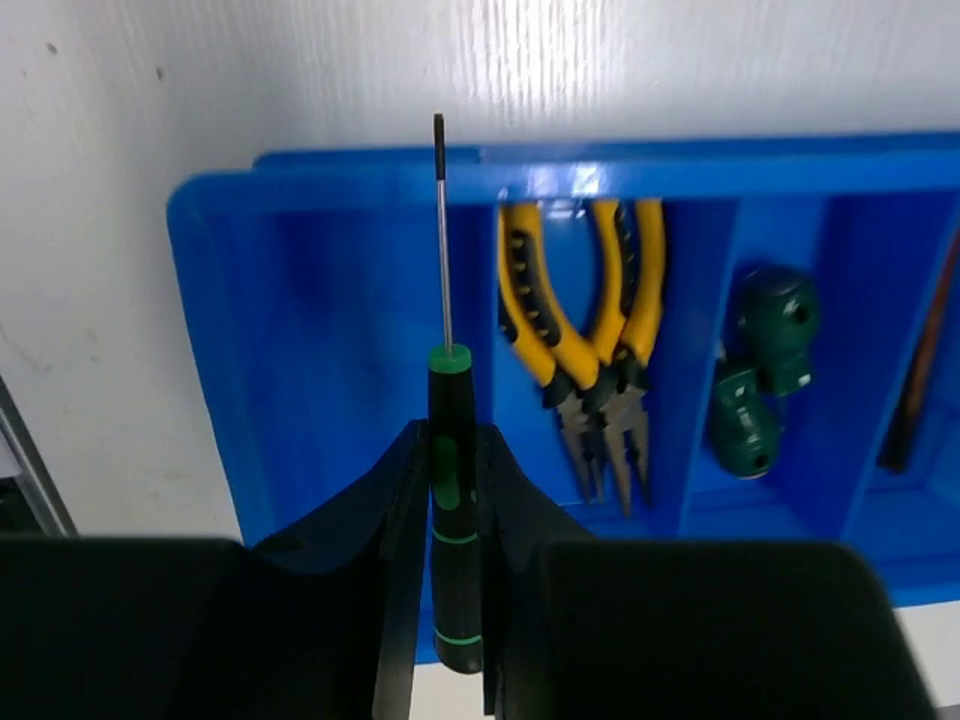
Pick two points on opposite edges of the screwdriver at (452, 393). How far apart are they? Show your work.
Physical span ≈ 1.0 cm
Edge pixels: (429, 394), (472, 393)
Apparent span = √((472 − 429)² + (394 − 393)²) = 43 px
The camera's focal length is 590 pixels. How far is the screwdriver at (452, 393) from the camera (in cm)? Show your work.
Distance from the camera = focal length × physical span / apparent span = 590 × 1.0 / 43 = 13.7 cm
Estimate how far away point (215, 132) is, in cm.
21.8
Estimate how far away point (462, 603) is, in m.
0.15
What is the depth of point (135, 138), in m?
0.22
